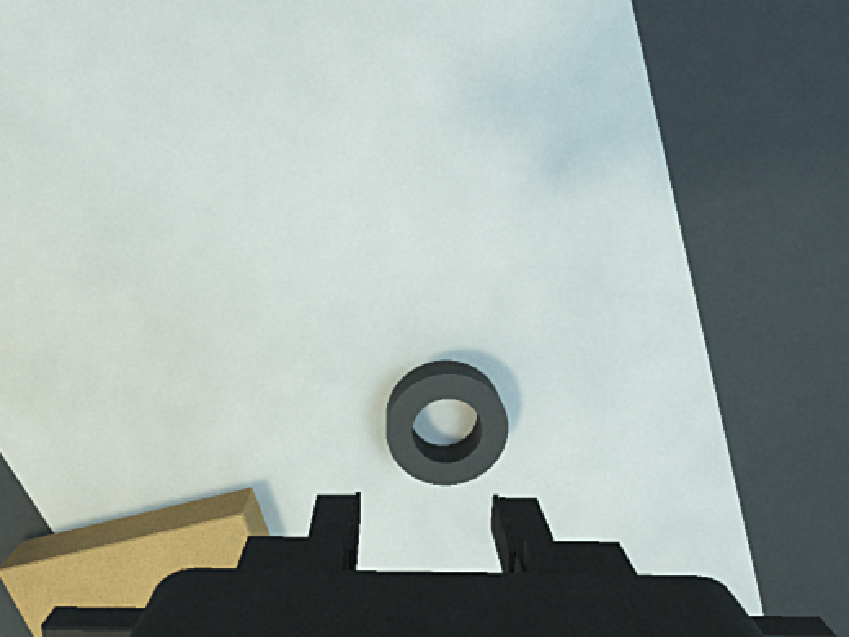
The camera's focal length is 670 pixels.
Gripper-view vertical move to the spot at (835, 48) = up
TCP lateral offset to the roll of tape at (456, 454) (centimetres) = right: 2.2
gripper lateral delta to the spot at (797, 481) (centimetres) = right: 19.7
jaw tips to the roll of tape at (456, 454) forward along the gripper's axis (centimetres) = 14.5
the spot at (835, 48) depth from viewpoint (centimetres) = 26.7
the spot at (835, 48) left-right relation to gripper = right
